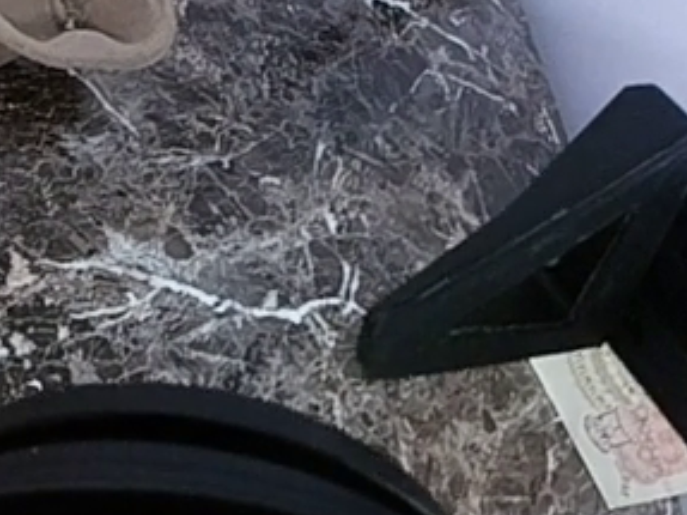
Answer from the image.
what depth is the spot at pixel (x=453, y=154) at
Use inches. 23.5
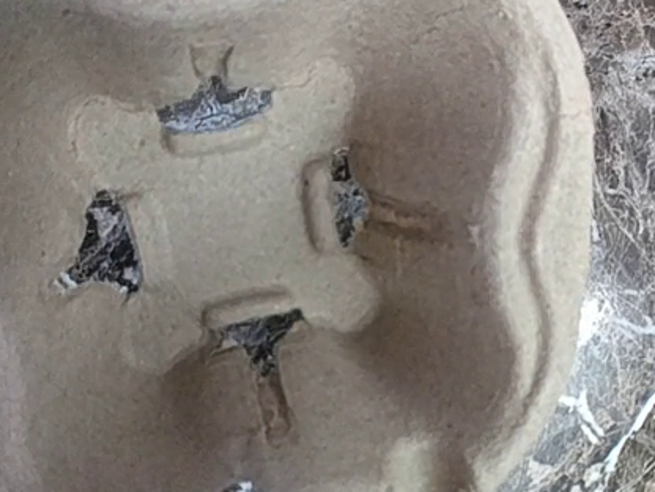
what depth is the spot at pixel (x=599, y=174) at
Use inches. 10.1
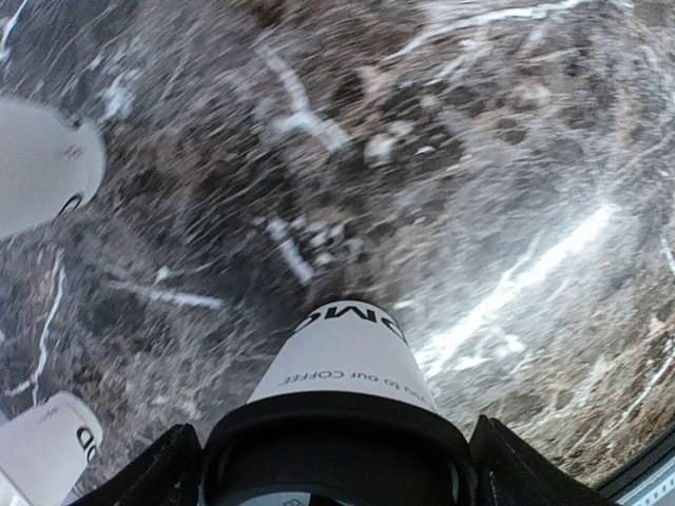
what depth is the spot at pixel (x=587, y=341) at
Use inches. 7.2
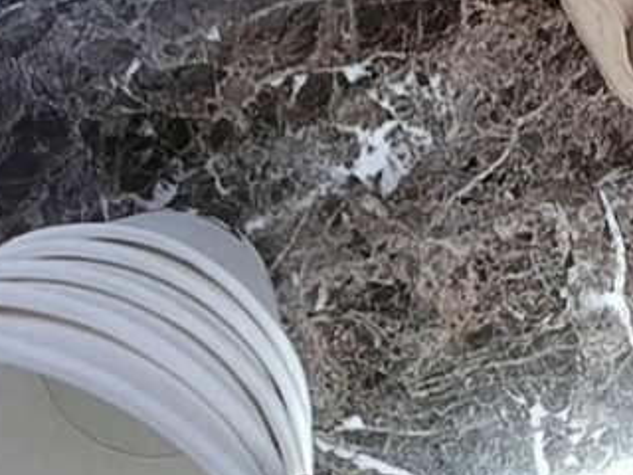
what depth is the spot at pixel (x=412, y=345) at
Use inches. 10.9
